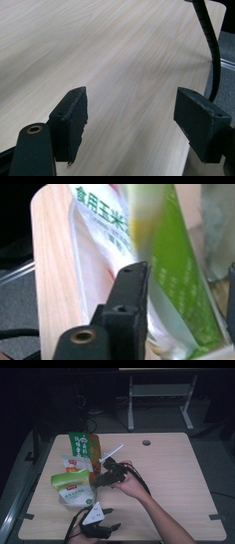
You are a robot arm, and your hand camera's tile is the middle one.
The scene depth at the point at <218, 353> is 176 mm.
From where the picture was taken, the point at <49, 332> is about 309 mm away.
The estimated depth of the point at <199, 208> from the camera is 268 mm.
The real-world distance between the point at <218, 353> and the point at <156, 256> is approximately 71 mm.
The distance from the camera to the point at <156, 256> minus the distance to the point at <121, 317> comes out to 88 mm.
The distance between the lens and the point at <176, 346> is 180 mm.
The estimated depth of the point at <90, 295> from the camera is 199 mm.
A straight line from the point at <49, 332> to the point at <90, 295> would be 127 mm long.
